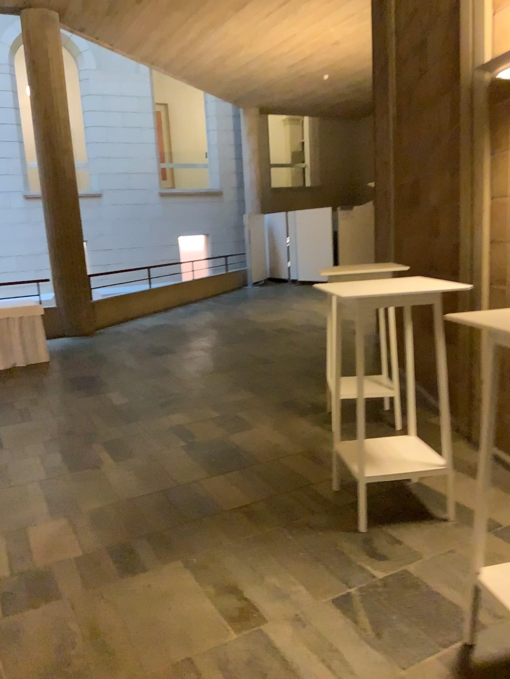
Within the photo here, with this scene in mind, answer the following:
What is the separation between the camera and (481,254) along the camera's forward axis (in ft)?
11.7

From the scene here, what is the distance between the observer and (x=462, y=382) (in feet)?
13.0

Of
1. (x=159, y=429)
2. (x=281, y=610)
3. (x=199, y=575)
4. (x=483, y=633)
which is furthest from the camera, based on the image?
(x=159, y=429)

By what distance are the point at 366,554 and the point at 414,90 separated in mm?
3570

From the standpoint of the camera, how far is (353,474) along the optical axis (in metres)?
2.78

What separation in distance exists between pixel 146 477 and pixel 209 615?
4.61 feet

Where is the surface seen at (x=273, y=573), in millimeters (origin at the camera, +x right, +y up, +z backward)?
(85, -1039, -2439)

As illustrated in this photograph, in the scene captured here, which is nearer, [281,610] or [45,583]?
[281,610]

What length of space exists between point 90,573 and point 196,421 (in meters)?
1.96

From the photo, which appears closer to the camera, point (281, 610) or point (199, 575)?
point (281, 610)

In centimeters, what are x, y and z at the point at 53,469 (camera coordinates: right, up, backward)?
(-132, -90, -372)

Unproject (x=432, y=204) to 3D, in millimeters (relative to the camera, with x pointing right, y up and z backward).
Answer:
(1395, 997, -4410)

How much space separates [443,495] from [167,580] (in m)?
1.45

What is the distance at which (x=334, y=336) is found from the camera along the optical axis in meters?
3.06

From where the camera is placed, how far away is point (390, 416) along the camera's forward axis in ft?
13.7

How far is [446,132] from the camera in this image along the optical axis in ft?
13.2

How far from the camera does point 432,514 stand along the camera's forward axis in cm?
283

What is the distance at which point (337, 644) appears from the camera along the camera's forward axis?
2004 millimetres

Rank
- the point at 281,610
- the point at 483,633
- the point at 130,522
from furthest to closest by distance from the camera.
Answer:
the point at 130,522, the point at 281,610, the point at 483,633

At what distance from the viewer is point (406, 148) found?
190 inches

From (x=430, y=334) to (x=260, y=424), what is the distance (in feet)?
5.79

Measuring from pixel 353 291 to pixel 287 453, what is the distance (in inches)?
56.2

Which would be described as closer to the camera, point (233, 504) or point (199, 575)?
point (199, 575)
